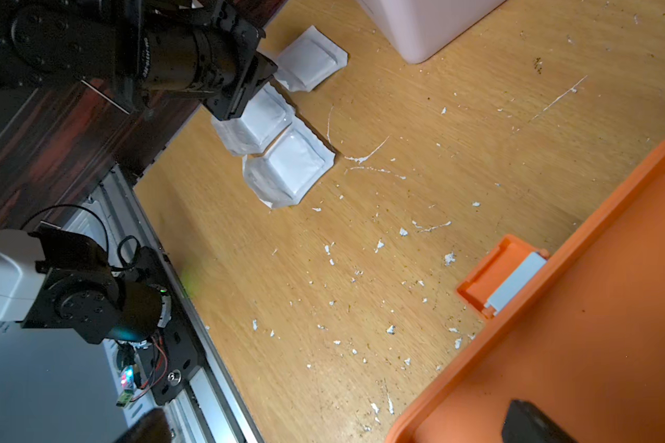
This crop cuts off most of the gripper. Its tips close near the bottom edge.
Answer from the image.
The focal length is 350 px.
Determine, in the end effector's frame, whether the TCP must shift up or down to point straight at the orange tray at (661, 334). down
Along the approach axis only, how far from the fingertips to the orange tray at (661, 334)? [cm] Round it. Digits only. 6
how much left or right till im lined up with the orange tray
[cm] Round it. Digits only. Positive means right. +14
